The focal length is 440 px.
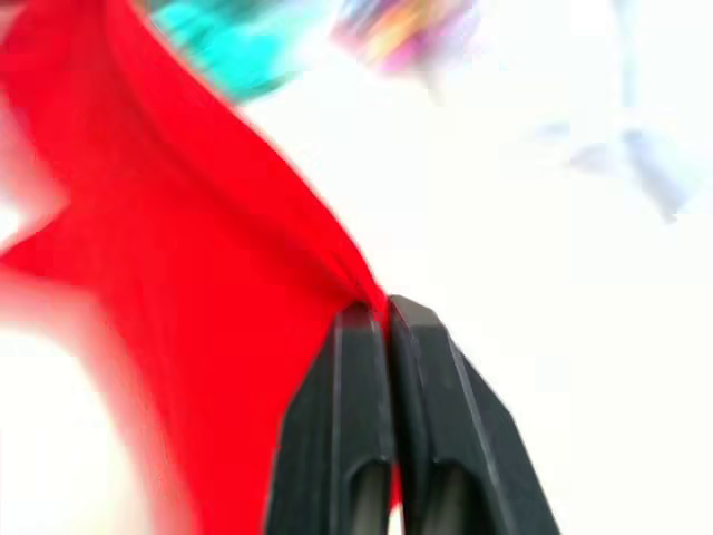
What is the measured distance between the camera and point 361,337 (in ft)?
0.241

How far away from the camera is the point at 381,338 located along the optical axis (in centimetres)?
7.4

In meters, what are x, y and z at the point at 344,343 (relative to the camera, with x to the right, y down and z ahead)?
(-0.002, 0.013, 0.072)

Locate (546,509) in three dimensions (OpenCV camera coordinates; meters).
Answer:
(0.025, 0.032, 0.056)

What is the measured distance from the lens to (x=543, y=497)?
5.7cm

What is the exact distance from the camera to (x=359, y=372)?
0.217 ft

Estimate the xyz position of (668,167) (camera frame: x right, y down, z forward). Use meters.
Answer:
(0.333, -0.102, 0.458)

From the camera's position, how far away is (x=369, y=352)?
0.070m

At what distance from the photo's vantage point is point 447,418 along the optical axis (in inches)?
2.41

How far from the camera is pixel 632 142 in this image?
480mm

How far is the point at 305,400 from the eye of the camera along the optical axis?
0.212 feet

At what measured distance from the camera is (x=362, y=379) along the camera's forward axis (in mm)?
65
